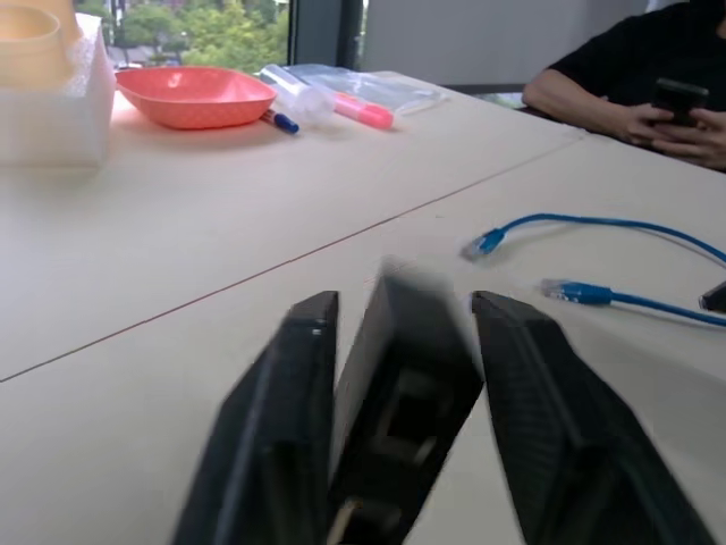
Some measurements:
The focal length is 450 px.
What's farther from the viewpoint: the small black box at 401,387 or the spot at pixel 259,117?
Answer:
That's the spot at pixel 259,117.
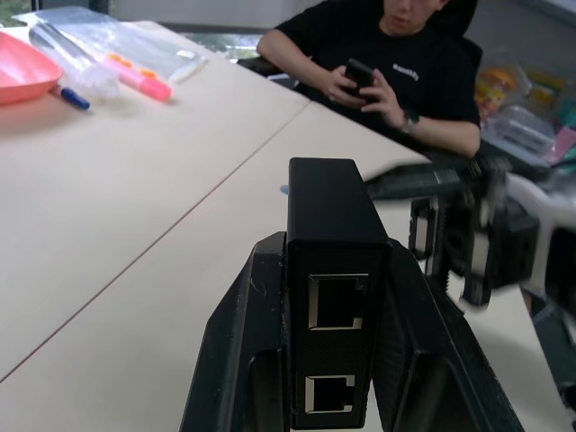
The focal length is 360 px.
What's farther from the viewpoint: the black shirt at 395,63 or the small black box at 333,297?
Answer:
That's the black shirt.
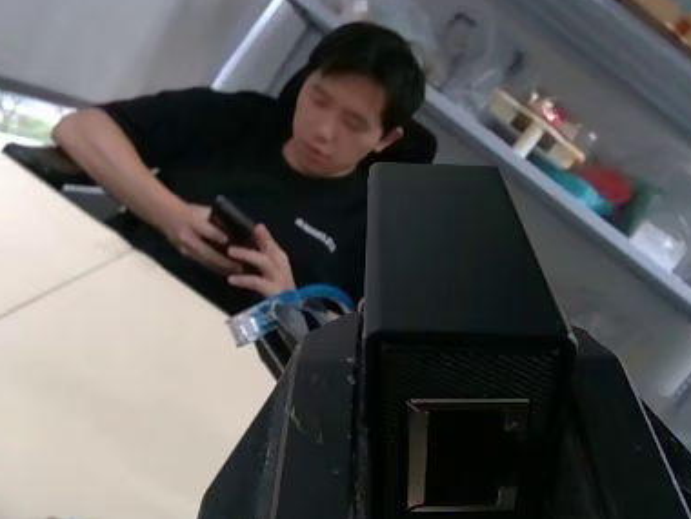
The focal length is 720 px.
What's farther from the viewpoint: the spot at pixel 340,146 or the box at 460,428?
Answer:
That's the spot at pixel 340,146.
